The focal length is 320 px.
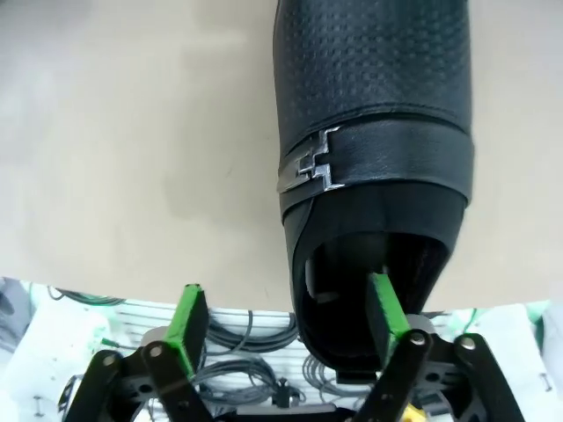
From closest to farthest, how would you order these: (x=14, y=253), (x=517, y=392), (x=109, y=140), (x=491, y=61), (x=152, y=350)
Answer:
(x=152, y=350), (x=491, y=61), (x=109, y=140), (x=14, y=253), (x=517, y=392)

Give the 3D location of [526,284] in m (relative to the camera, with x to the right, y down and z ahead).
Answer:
(0.241, 0.064, 0.245)

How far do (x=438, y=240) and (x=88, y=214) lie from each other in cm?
24.3

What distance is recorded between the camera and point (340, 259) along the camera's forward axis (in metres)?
0.150

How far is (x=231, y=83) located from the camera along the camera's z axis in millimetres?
168

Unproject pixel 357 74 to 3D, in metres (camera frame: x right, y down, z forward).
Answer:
(0.028, -0.055, 0.109)

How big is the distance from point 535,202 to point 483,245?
58 mm

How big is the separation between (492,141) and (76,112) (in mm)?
280

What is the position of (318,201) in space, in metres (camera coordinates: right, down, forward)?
(0.013, -0.007, 0.117)

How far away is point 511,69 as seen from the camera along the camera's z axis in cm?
14.7

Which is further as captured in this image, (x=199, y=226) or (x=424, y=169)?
(x=199, y=226)

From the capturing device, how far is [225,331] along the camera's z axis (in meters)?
0.511

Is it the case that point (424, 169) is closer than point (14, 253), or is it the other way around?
point (424, 169)

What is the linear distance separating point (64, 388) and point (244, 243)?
476 mm

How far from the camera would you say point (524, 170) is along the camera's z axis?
0.601ft

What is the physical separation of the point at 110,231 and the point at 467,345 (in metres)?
0.249

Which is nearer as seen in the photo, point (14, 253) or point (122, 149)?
point (122, 149)

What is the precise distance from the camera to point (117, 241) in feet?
0.778

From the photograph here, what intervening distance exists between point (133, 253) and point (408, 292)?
210 mm

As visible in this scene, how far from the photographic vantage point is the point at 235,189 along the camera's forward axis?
0.677 feet

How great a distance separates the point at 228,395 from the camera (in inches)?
24.58

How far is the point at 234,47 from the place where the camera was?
15.7cm

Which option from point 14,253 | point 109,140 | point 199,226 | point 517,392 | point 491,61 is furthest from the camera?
point 517,392
